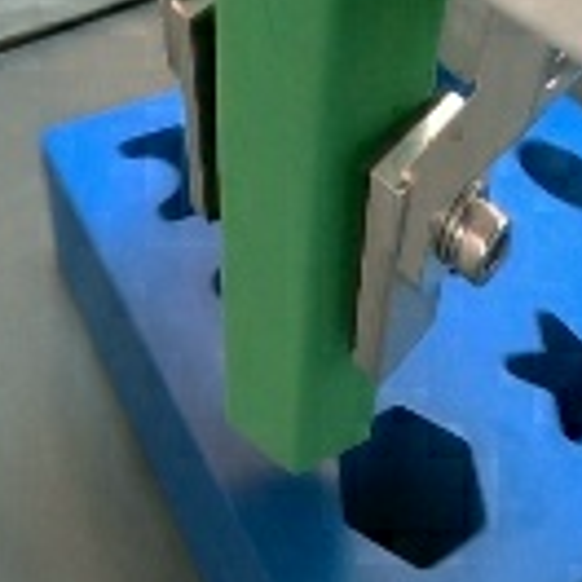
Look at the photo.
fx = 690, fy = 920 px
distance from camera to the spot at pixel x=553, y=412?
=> 20.7 cm
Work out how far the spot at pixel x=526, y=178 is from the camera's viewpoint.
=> 28.8 cm
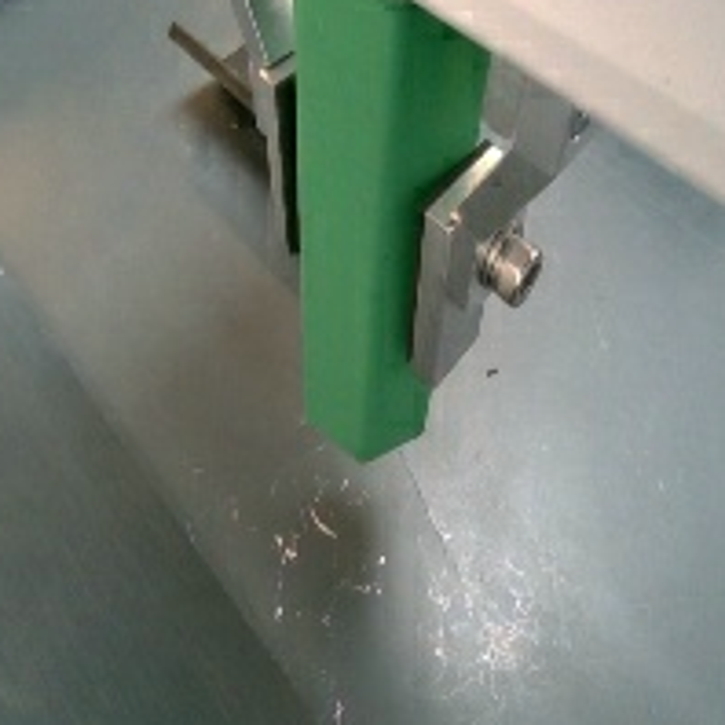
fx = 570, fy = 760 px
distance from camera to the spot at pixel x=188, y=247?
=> 27.9 cm
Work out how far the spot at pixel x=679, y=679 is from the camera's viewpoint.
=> 19.7 cm
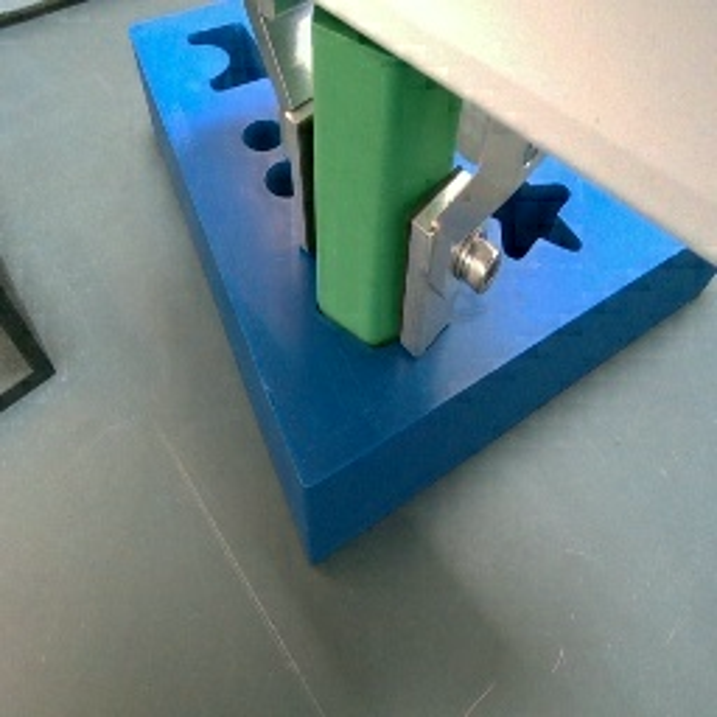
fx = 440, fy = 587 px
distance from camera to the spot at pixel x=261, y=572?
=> 15.5 cm
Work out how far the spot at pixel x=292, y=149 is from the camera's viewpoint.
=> 12.8 cm
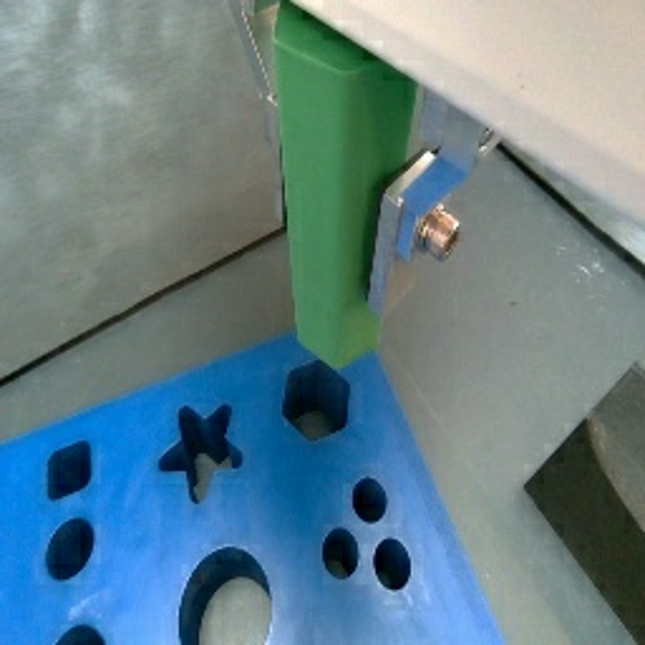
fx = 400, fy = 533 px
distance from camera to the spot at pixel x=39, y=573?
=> 18.8 cm
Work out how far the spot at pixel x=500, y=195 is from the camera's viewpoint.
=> 42.1 cm
